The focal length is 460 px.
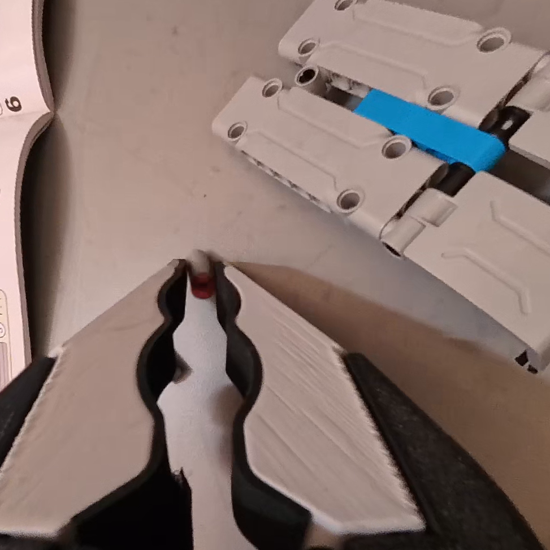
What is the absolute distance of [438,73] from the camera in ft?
0.406

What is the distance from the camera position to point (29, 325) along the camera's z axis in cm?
16.9

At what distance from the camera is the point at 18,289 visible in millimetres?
157

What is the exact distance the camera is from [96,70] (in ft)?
0.583

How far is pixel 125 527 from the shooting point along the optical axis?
0.208ft

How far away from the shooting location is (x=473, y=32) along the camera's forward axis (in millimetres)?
125

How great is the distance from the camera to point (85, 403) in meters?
0.077

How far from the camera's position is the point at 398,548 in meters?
0.062

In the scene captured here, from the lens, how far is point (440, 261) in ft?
0.345
